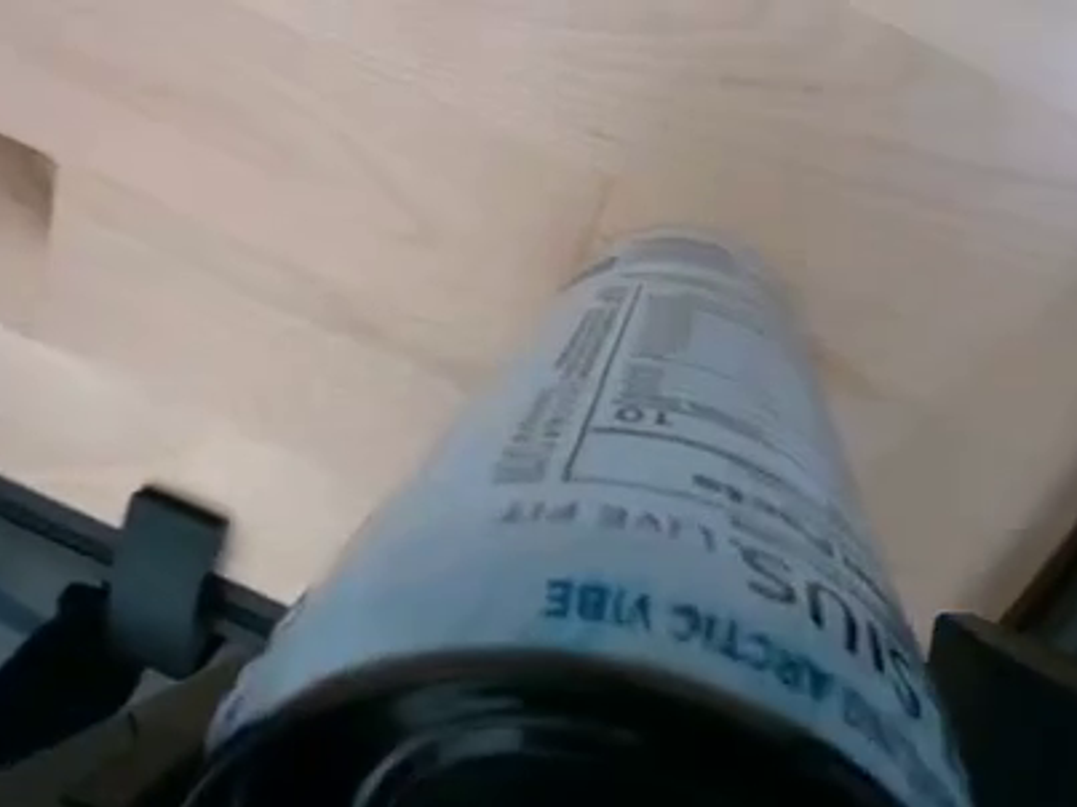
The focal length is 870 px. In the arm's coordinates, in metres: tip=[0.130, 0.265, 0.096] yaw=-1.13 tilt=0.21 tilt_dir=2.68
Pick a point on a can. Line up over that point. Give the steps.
Can: at (581, 738)
Where the gripper would land: (689, 366)
Gap right in the picture ~ -0.003 m
Gap up in the picture ~ 0.024 m (measured in the arm's xy plane; from this camera angle, the point appears below the landing spot)
Picture right, in the arm's axes = (cos(yaw), sin(yaw)) = (cos(-1.13), sin(-1.13)) = (0.427, -0.904)
Picture up, in the arm's axes = (-sin(yaw), cos(yaw)) = (0.904, 0.427)
Move = gap right * picture right + gap up * picture up = -0.003 * (0.427, -0.904) + 0.024 * (0.904, 0.427) = (0.020, 0.013) m
New position = tip + move = (0.130, 0.265) + (0.020, 0.013) = (0.150, 0.278) m
Length of the move = sqrt(0.020**2 + 0.013**2) = 0.024 m
Lined up before moving (within 0.02 m)? 0.024 >= 0.02, so no
